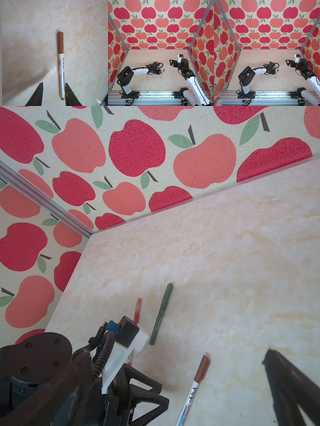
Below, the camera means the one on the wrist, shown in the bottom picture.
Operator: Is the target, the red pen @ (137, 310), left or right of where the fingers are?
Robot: Left!
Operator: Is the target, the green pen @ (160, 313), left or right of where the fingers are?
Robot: Looks like left.
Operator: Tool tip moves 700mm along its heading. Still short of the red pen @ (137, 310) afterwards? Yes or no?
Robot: no
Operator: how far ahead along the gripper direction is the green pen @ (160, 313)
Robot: 266mm or so.
